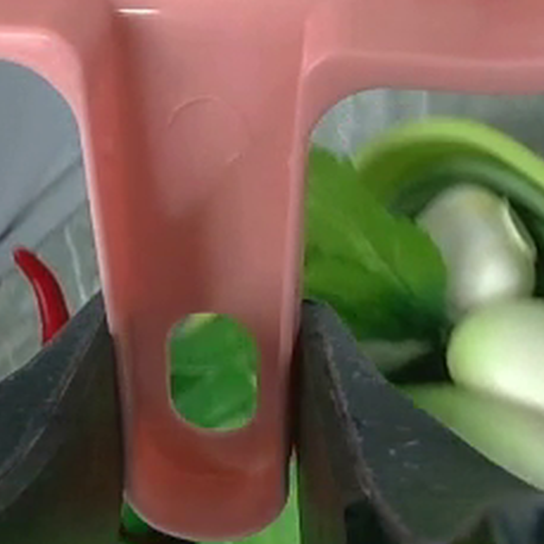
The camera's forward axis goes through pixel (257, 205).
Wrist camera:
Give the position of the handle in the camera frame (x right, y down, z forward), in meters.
-0.007, -0.009, 0.112
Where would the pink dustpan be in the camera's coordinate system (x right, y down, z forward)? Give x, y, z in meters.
-0.007, -0.018, 0.107
